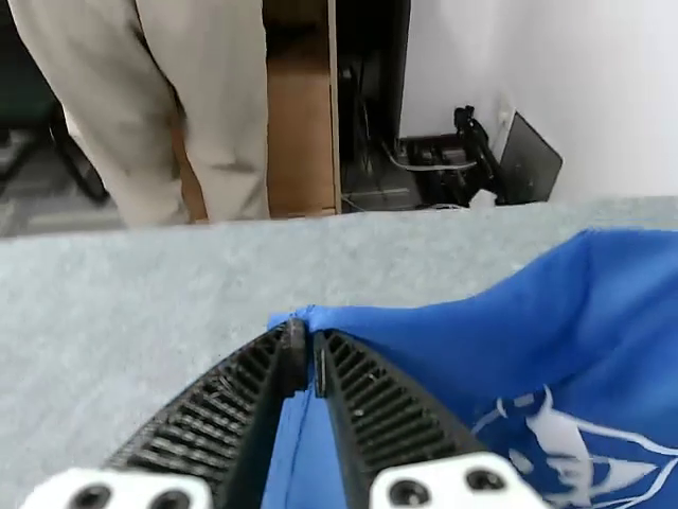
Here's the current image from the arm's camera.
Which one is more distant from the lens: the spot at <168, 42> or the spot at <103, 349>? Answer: It would be the spot at <168, 42>.
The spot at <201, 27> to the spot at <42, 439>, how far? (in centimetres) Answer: About 55.8cm.
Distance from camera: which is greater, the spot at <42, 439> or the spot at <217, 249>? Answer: The spot at <217, 249> is deeper.
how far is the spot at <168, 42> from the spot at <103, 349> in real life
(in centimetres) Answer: Straight line: 45.0cm.
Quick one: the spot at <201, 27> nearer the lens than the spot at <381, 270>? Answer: no
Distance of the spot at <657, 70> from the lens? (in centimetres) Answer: Around 77.0cm.
